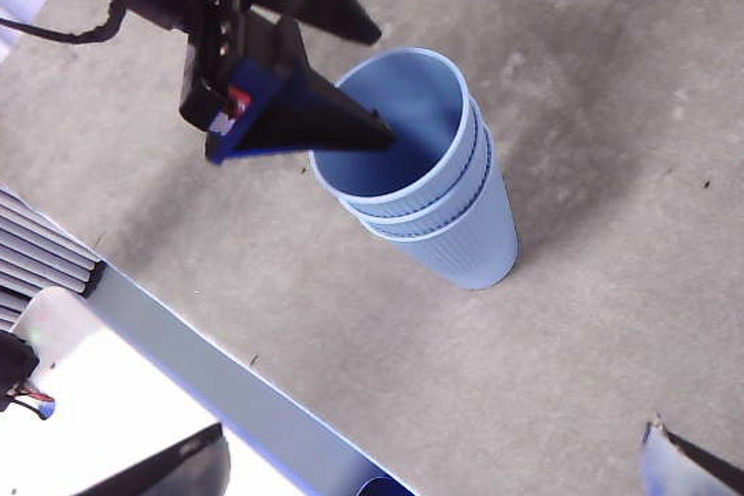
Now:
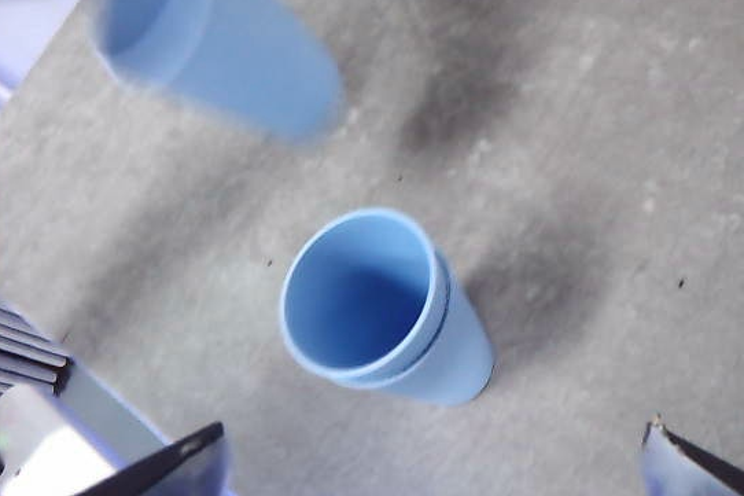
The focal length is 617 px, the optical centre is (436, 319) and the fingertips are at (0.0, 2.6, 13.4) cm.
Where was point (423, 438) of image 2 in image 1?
[455, 327]
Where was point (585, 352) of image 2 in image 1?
[613, 247]
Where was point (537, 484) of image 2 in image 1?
[563, 365]
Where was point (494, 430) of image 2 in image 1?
[523, 319]
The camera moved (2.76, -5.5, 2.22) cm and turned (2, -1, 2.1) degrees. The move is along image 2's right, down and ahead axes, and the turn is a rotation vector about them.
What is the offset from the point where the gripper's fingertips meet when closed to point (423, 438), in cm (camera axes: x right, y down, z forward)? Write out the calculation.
In image 1: (455, 327)
Lens distortion: small
With the camera's turn undone = (455, 327) rotated by (-2, 1, -2.1) degrees = (466, 348)
Disparity in y = 348 - 438 = -90 px
Pixels from centre = 348 - 319 = 29 px
Depth = (focal length * move down - pixels from centre * move ahead) / disparity = (617 * (-5.5) - 29 * 2.22) / (-90) = (-3393.5 - 64.38) / (-90) = -3457.88 / (-90) = 38.4 cm
Right of the camera = (x - centre x) * depth / focal length = (423 - 436) * 38.4 / 617 = -0.8 cm
Down from the camera = (y - centre y) * depth / focal length = (438 - 319) * 38.4 / 617 = 7.4 cm
Offset = (right, down, depth) - fingertips = (-0.8, 7.4, 38.4) - (0.0, 2.6, 13.4) = (-0.8, 4.8, 25.0) cm
Would closing now pinch that exact spot? no
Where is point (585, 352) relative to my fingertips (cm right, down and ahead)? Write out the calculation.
In image 1: (613, 247)
Lens distortion: small
With the camera's turn undone = (613, 247) rotated by (-2, 1, -2.1) degrees = (622, 262)
Disparity in y = 262 - 352 = -90 px
Pixels from centre = 262 - 319 = -57 px
Depth = (focal length * move down - pixels from centre * move ahead) / disparity = (617 * (-5.5) - (-57) * 2.22) / (-90) = (-3393.5 - (-126.54)) / (-90) = -3266.96 / (-90) = 36.3 cm
Right of the camera = (x - centre x) * depth / focal length = (585 - 436) * 36.3 / 617 = 8.8 cm
Down from the camera = (y - centre y) * depth / focal length = (352 - 319) * 36.3 / 617 = 1.9 cm
Offset = (right, down, depth) - fingertips = (8.8, 1.9, 36.3) - (0.0, 2.6, 13.4) = (8.8, -0.7, 22.9) cm
Would closing now pinch that exact spot? no
